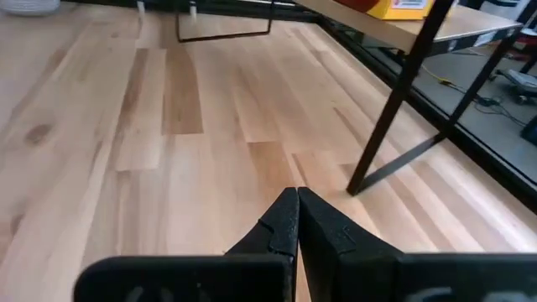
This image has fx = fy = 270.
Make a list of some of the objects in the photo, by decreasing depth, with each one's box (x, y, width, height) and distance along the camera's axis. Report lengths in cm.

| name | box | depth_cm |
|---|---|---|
| black metal frame | [347, 1, 190, 194] | 25.2 |
| wooden shelf with black legs | [296, 0, 241, 195] | 21.0 |

